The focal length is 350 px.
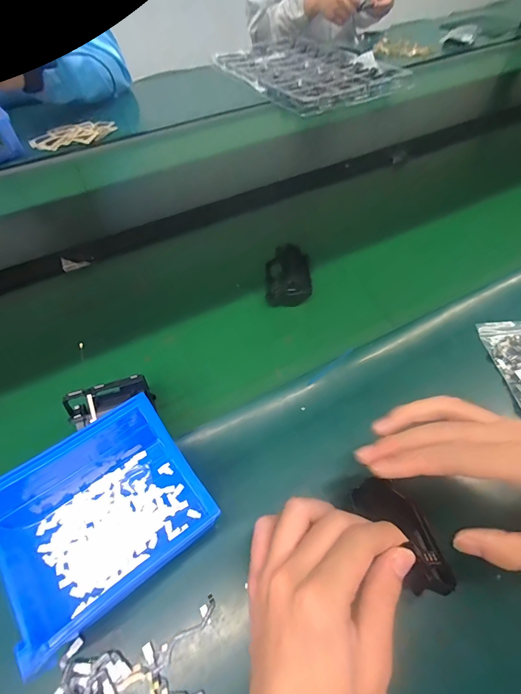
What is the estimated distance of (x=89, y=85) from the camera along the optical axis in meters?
0.75

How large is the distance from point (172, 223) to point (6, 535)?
446 millimetres

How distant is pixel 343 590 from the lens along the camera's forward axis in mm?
181

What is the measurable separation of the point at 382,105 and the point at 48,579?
936 mm

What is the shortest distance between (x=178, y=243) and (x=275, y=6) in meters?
1.00

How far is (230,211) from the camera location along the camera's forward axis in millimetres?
569

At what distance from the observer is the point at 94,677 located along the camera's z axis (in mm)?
228

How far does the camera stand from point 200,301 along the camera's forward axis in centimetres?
60.1

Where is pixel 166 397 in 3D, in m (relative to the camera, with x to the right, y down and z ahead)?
(-0.096, 0.052, 0.361)

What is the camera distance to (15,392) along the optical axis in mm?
409

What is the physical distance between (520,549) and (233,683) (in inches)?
7.81

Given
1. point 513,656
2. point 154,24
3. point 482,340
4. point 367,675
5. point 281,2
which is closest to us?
point 367,675

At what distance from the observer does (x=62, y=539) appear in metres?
0.27

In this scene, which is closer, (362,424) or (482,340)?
(362,424)

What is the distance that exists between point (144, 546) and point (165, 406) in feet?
0.41

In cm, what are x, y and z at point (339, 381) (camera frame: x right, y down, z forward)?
(7.8, 3.3, 34.6)

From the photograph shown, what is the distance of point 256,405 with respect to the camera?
33.9 cm

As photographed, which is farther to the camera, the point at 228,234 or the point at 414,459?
the point at 228,234

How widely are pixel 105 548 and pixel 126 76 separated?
1.00m

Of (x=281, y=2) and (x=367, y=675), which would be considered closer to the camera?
(x=367, y=675)

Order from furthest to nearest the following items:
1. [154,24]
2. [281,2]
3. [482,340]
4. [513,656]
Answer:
1. [281,2]
2. [154,24]
3. [482,340]
4. [513,656]

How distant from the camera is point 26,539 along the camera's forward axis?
0.26 m

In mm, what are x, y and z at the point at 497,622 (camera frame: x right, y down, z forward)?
(195, 226, 289)
